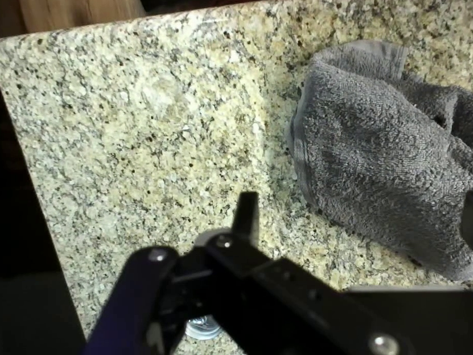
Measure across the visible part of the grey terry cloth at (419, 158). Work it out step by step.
Actual size ≈ 18.8 cm
Endpoints: (383, 244), (450, 86)
Size in the image = √((450 - 383)² + (244 - 86)²) = 172 px
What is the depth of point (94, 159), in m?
0.501
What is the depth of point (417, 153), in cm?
33.0
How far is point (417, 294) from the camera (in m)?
0.094
